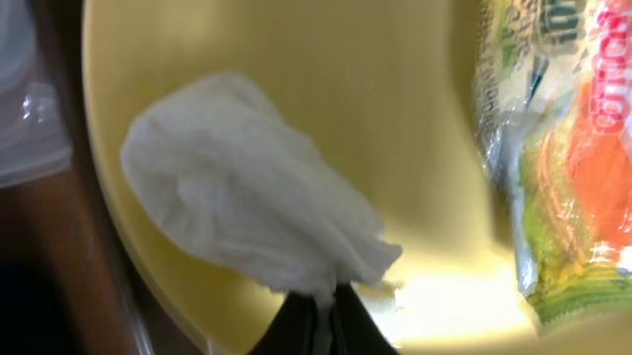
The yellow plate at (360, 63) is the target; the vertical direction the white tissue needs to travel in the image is up.
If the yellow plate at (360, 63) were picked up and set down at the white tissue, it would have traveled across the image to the left.
